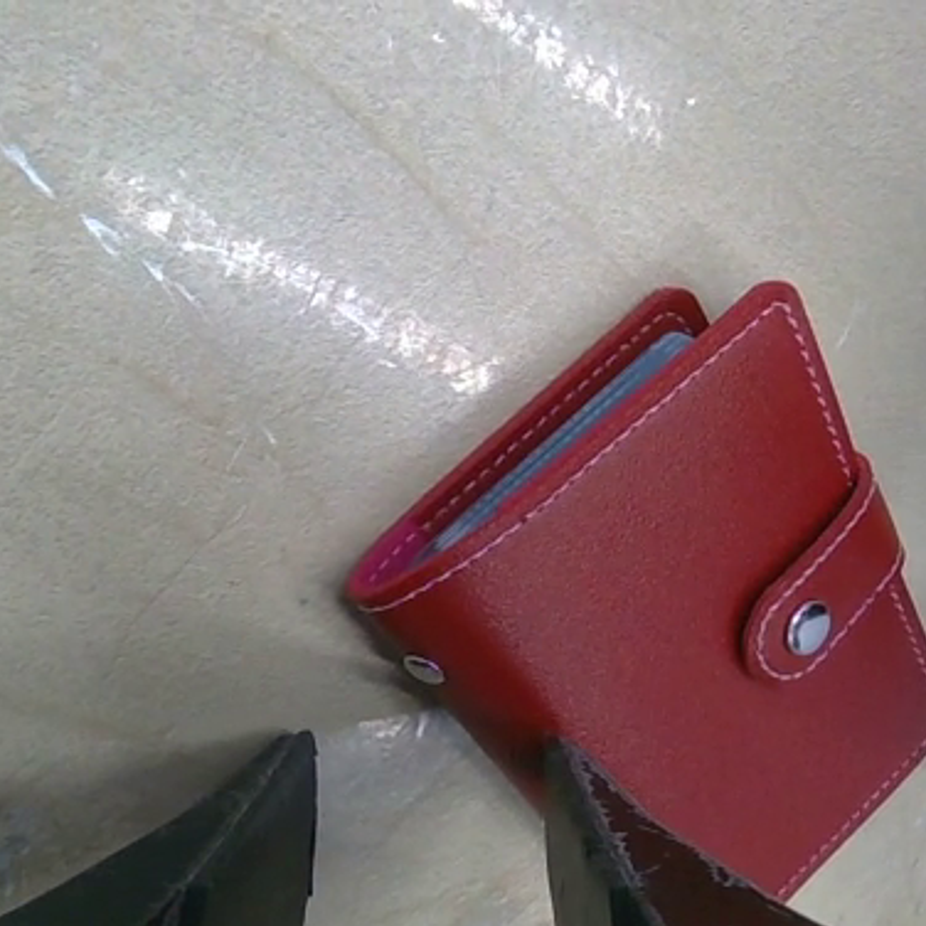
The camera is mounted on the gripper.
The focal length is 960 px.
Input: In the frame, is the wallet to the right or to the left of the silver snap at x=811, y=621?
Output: left
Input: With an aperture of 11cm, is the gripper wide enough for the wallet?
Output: yes
